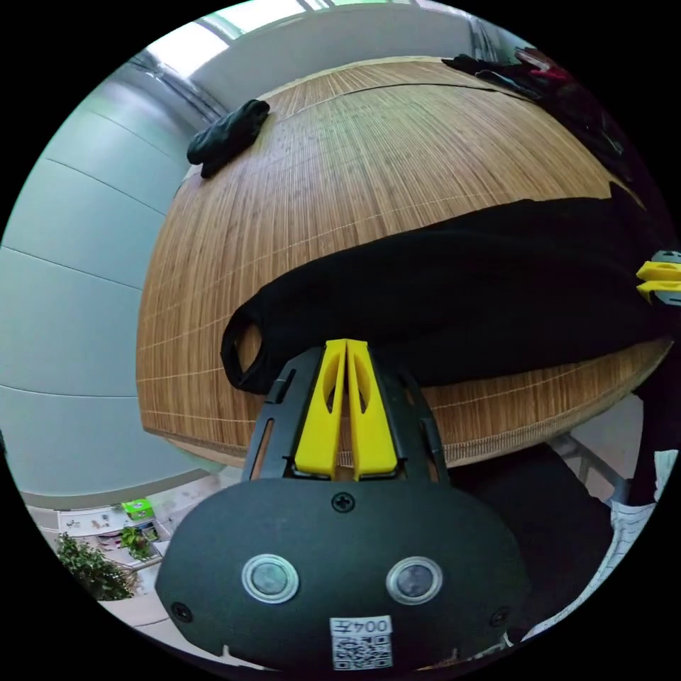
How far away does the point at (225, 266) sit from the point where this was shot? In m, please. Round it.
0.24 metres
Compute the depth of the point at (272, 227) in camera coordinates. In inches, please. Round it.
9 inches
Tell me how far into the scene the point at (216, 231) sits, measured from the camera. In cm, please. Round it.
27 centimetres
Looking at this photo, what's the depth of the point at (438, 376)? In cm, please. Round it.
14 centimetres
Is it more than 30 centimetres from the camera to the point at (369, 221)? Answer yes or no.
No
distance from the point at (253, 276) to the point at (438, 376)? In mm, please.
223 millimetres
